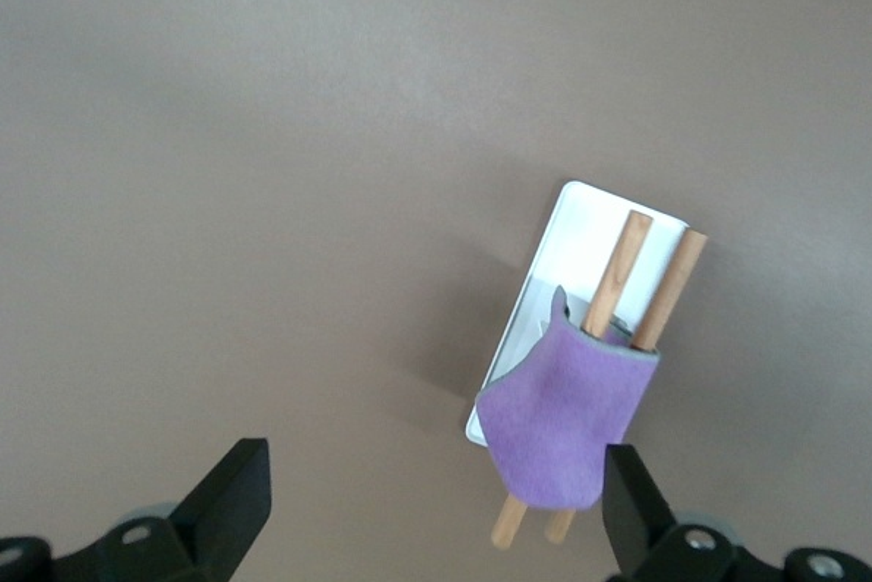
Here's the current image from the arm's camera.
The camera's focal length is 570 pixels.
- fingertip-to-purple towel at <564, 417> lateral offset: Right 66 mm.
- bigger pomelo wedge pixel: Not found.
